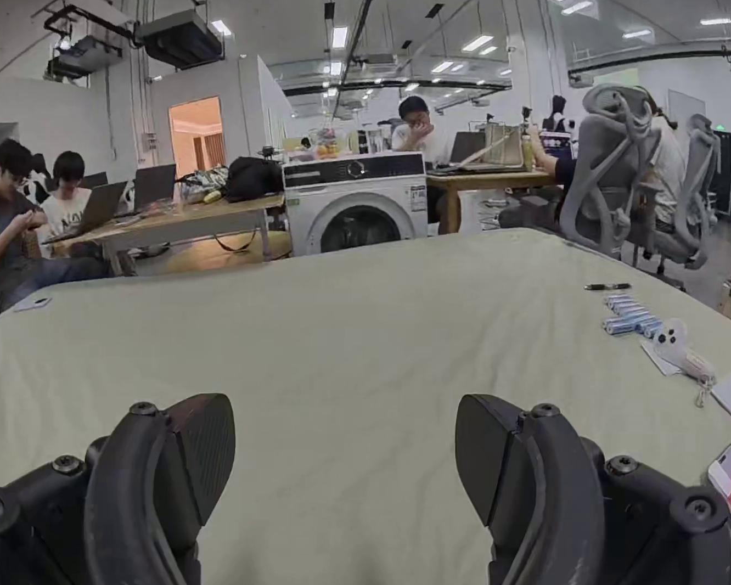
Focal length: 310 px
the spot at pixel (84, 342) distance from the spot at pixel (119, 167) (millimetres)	5914
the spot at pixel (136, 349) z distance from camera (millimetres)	484
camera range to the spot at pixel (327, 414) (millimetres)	360
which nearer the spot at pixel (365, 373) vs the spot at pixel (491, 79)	spot at pixel (365, 373)
